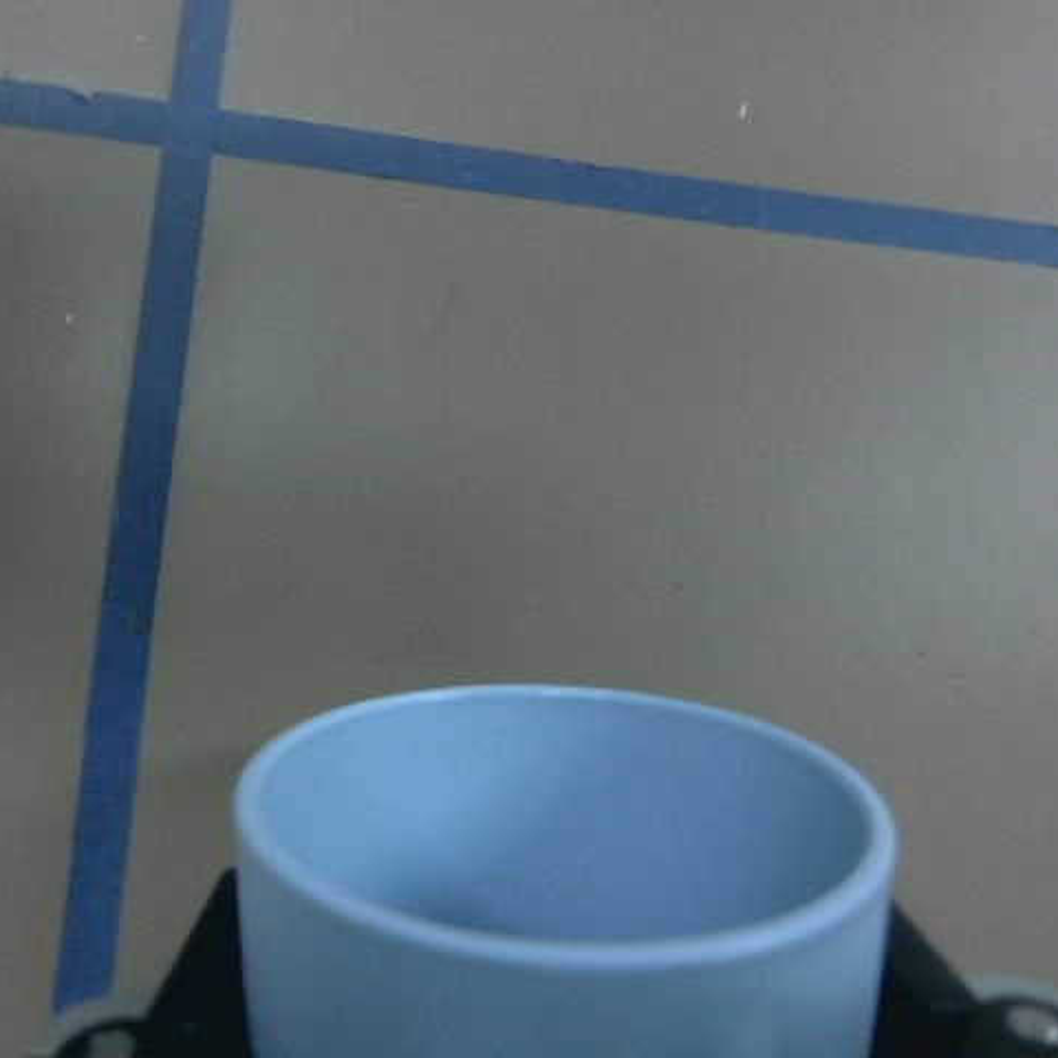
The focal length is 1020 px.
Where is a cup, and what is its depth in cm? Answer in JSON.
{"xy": [490, 871], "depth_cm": 15.8}
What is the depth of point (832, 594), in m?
0.209
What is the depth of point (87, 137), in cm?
20.3
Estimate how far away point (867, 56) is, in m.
0.230
